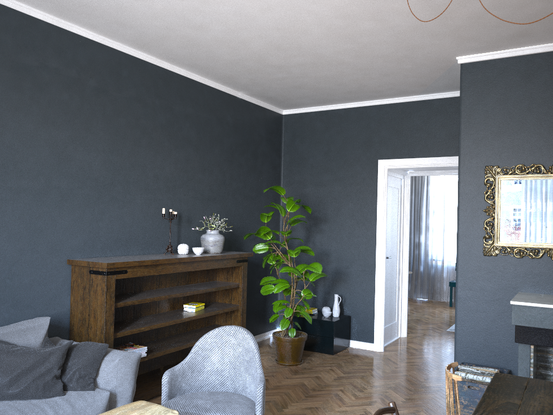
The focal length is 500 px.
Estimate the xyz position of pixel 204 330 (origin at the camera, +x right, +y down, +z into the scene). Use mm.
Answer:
(-733, 1263, 5059)

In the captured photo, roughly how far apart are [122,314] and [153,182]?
123 centimetres

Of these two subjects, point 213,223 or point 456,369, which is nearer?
point 456,369

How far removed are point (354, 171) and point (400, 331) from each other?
227cm

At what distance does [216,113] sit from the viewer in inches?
215

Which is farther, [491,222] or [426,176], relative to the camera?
[426,176]

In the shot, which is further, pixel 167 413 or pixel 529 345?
pixel 529 345

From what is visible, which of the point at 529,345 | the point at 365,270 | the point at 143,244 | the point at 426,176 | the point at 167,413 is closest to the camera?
the point at 167,413

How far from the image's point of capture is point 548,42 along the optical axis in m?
4.00

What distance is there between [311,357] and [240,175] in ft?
7.32

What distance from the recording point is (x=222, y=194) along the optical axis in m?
5.57

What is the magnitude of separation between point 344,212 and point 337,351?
1672 millimetres

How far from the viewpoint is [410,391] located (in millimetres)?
4453

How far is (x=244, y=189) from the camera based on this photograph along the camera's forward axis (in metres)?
5.92

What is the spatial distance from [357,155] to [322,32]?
239 centimetres

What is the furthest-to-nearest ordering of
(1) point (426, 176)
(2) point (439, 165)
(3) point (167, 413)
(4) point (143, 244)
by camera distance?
(1) point (426, 176) > (2) point (439, 165) > (4) point (143, 244) > (3) point (167, 413)

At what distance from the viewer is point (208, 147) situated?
535 centimetres

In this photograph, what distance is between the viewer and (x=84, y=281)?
3.80m

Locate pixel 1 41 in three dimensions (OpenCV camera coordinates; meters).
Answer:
(-1.89, -1.14, 3.44)

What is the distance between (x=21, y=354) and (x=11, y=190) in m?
1.19

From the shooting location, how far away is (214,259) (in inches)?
185

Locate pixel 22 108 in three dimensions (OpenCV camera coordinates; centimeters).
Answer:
(-182, -70, 356)

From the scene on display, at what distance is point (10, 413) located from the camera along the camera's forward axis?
8.88 ft
